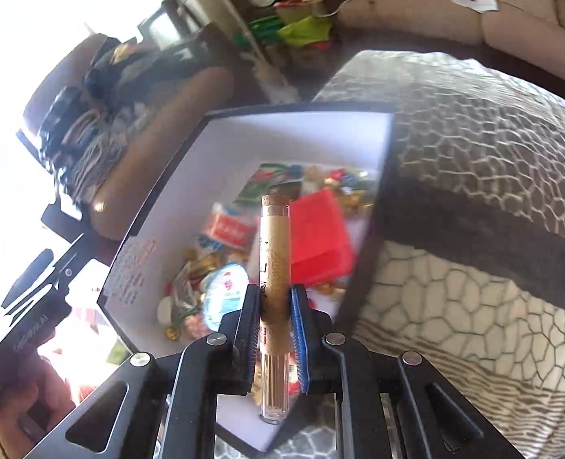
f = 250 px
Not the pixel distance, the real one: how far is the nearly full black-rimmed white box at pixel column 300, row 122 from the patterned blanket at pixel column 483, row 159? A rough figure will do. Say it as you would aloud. Twenty-seven centimetres
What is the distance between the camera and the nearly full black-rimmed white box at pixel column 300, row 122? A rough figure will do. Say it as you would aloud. Thirty centimetres
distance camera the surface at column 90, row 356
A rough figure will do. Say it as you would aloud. Eighty-two centimetres
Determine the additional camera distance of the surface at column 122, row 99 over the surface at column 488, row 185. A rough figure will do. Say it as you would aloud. Forty-six centimetres
